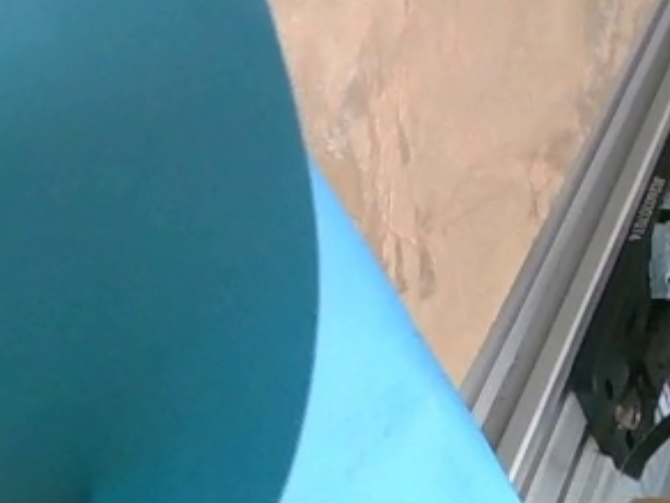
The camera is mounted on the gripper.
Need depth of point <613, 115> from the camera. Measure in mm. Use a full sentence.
In camera coordinates, point <613, 115> has a depth of 405 mm.
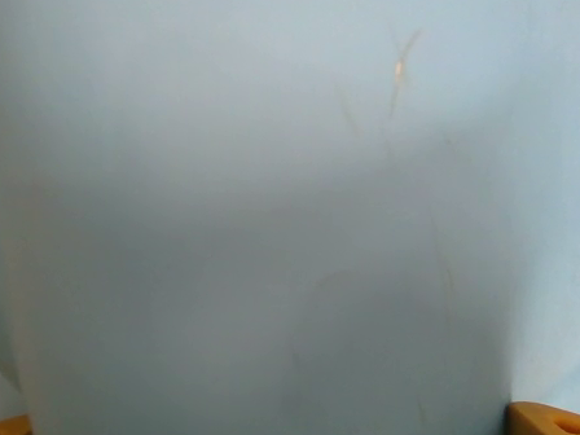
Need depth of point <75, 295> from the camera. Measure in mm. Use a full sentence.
In camera coordinates, point <75, 295> has a depth of 64 mm.
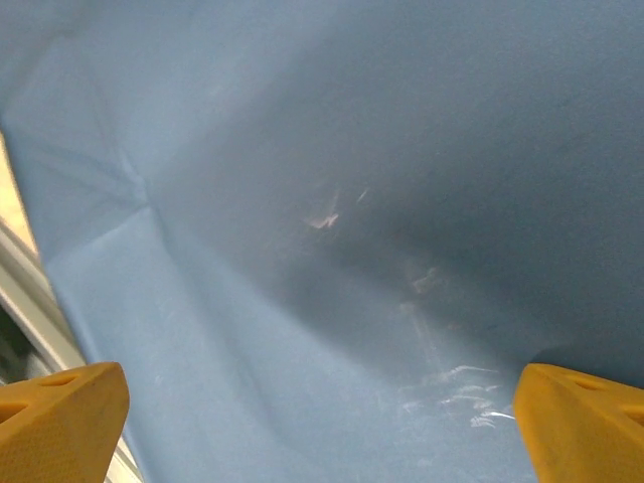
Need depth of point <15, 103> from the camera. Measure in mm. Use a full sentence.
In camera coordinates, point <15, 103> has a depth of 181 mm.
